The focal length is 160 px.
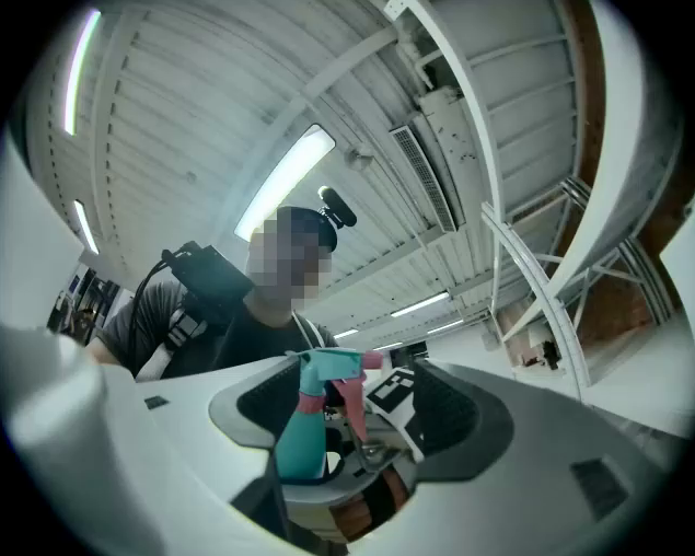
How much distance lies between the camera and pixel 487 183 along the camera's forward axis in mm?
1115

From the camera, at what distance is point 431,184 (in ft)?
4.066

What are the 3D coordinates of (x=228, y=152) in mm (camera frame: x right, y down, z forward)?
(-1053, -1097, 1061)

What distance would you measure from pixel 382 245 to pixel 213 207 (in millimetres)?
2115

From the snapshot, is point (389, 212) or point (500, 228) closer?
point (500, 228)

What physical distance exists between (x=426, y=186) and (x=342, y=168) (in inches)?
31.18

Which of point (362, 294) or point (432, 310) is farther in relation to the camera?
point (432, 310)

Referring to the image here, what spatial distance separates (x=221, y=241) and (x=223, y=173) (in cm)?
93.8

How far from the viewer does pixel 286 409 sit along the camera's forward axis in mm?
71

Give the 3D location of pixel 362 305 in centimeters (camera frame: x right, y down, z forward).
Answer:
(34.0, 62.3, 362.0)

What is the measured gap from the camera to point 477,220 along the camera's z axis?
149.4 cm

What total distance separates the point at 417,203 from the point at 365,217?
63.1 centimetres

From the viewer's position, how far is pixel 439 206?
1.431m

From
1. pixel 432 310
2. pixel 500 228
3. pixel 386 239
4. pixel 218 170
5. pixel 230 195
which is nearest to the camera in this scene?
pixel 500 228

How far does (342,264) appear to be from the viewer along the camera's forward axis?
248.5 cm

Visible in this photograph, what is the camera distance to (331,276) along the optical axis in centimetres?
270.6

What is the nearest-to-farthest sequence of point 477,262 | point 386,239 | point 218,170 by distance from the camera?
point 218,170 < point 386,239 < point 477,262

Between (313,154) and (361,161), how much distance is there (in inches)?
12.82

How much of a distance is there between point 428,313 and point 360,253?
3.276 meters

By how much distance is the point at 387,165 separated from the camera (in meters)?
1.353

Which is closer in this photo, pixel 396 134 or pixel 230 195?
pixel 396 134

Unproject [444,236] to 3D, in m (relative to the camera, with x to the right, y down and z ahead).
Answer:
(1.215, -0.516, 1.846)

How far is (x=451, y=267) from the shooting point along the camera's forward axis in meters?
2.690
